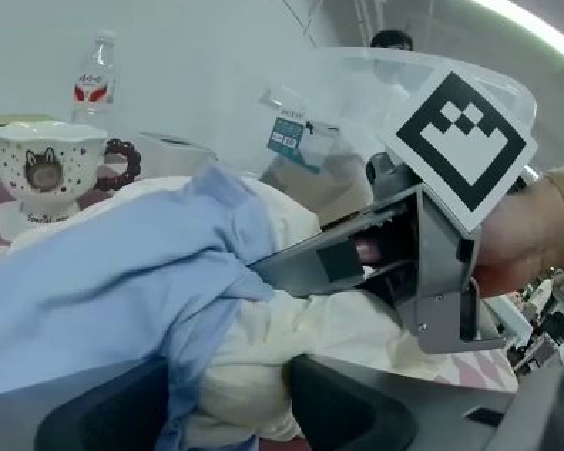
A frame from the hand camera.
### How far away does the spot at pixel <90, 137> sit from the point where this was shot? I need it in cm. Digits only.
12.6

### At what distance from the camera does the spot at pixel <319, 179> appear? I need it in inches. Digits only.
14.2

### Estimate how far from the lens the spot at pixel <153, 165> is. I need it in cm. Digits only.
31.3

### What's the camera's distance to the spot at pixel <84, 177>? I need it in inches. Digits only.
5.3

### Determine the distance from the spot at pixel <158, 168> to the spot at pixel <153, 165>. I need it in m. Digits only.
0.017

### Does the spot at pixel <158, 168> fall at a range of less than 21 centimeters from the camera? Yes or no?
no

